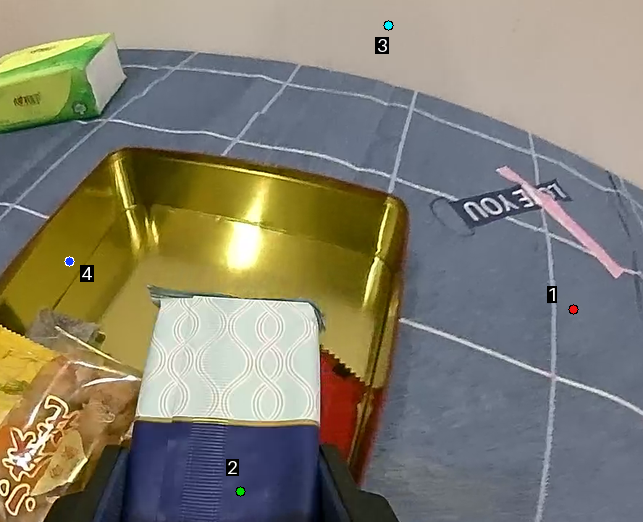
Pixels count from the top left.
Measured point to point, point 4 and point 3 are 371 millimetres apart.
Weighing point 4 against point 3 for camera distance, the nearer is point 4.
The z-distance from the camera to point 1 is 266 millimetres.
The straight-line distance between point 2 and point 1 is 257 millimetres.
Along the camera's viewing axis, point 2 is 94 millimetres out.
